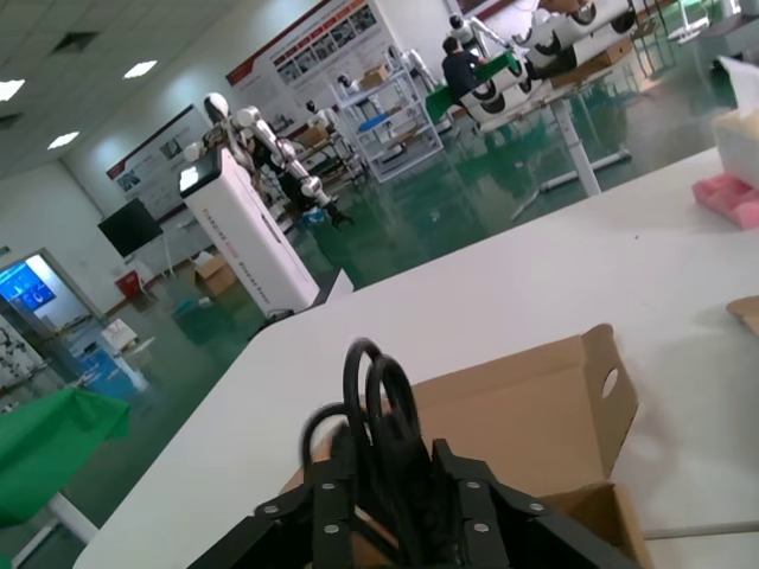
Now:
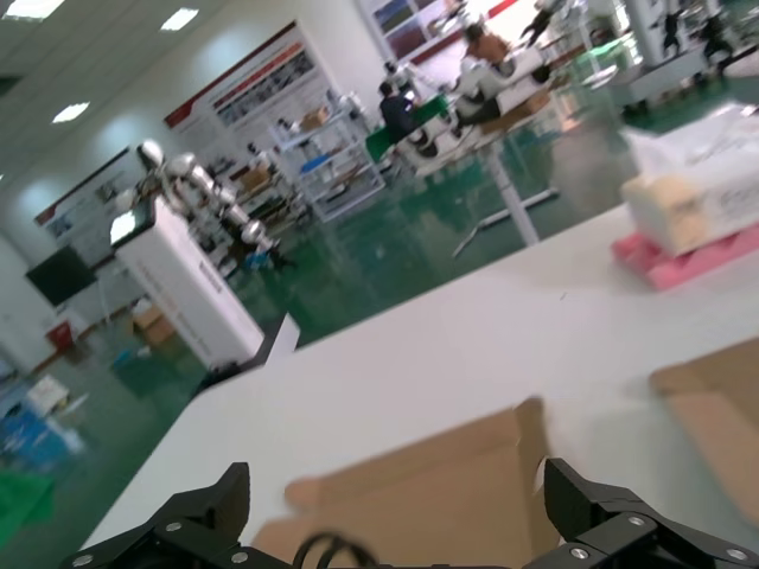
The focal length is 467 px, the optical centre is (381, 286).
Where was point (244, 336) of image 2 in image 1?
[301, 287]
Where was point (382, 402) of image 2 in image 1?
[445, 332]
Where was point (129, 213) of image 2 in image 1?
[195, 166]
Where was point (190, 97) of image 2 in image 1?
[252, 54]
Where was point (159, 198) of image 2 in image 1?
[225, 149]
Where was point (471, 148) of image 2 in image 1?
[541, 102]
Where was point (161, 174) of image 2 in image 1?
[227, 126]
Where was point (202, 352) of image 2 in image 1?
[261, 300]
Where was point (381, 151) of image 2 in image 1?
[441, 110]
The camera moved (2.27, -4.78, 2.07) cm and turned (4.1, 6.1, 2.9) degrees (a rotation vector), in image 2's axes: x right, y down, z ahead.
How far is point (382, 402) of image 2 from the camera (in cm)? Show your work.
Match in image 1: (445, 332)
Lens distortion: small
With the camera's turn undone = (445, 332) rotated by (-4.1, -6.1, -2.9) degrees = (398, 363)
Shift in y = 363 − 402 = -39 px
Pixels from centre = 363 − 286 = 77 px
Depth = (focal length × move down − pixels from centre × move ahead) ÷ shift = (467 × (-4.78) − 77 × 2.07) ÷ (-39) = (-2232.26 − 159.39) ÷ (-39) = -2391.65 ÷ (-39) = 61.3 cm
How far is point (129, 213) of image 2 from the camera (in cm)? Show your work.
Match in image 1: (195, 166)
Lens distortion: small
With the camera's turn undone = (195, 166) rotated by (-4.1, -6.1, -2.9) degrees = (133, 207)
Shift in y = 207 − 213 = -6 px, too small to triangulate
Depth by eye ≈ 250.3 cm
